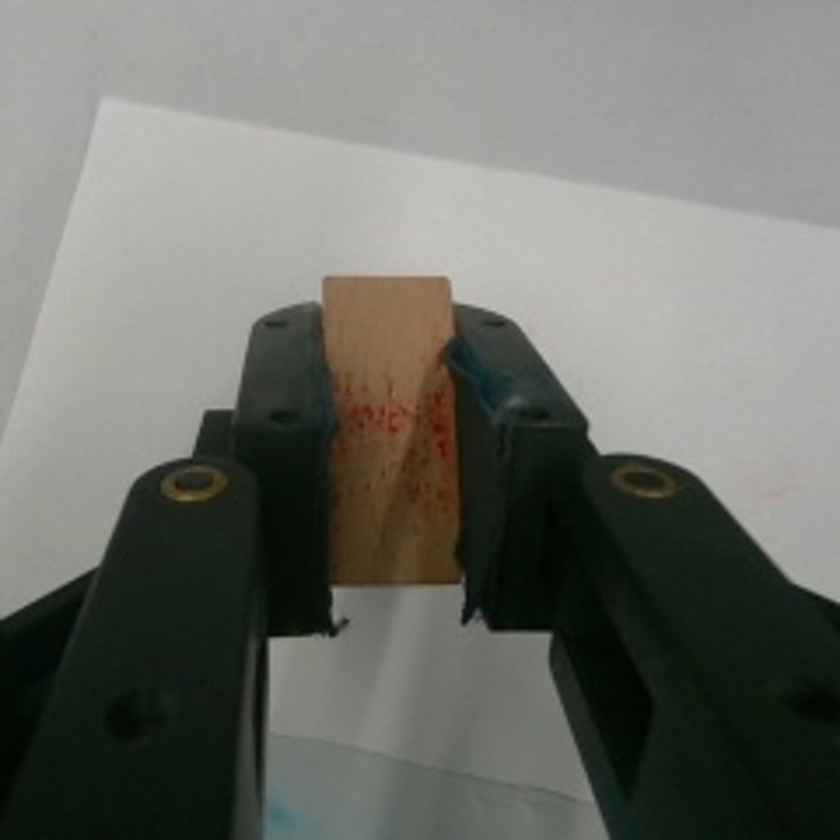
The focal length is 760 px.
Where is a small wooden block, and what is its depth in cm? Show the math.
Location: (386, 313)
Edge pixels: (387, 276), (395, 584)
Apparent size = √((395 − 387)² + (584 − 276)²) = 308 px
Real size ≈ 4.0 cm
Depth = focal length × real size / apparent size = 760 × 4.0 / 308 = 9.9 cm
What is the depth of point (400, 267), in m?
0.13
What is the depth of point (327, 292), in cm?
10.1
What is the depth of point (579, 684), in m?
0.08
